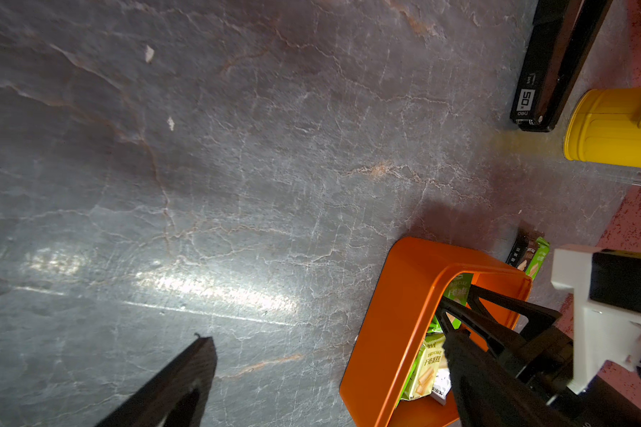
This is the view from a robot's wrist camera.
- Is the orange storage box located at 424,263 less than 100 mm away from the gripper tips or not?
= no
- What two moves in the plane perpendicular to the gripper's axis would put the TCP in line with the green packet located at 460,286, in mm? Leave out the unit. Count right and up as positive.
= 142, -103
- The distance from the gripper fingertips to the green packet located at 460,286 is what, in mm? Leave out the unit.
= 226
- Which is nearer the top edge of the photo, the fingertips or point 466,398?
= the fingertips
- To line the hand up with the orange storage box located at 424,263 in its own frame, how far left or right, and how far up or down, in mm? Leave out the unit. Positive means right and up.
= 78, -42
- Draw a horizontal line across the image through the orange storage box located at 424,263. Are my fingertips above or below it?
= below
